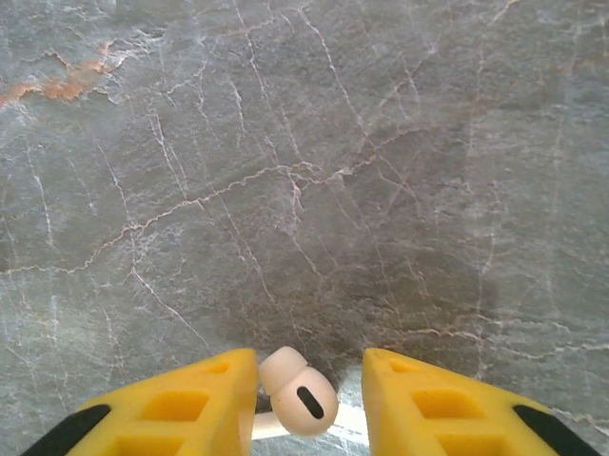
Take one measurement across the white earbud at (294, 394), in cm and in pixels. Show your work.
Real span ≈ 1.8 cm
Opposite edges: (266, 392), (337, 398)
Apparent span = √((337 − 266)² + (398 − 392)²) = 71 px
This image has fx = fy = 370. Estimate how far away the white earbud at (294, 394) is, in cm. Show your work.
Depth = focal length × real span ÷ apparent span = 370 × 1.8 ÷ 71 = 9.4 cm
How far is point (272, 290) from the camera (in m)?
0.099
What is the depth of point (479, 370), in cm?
8.9
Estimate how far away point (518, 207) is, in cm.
8.3
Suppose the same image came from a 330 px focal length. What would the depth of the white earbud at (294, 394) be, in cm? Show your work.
Depth = focal length × real span ÷ apparent span = 330 × 1.8 ÷ 71 = 8.4 cm
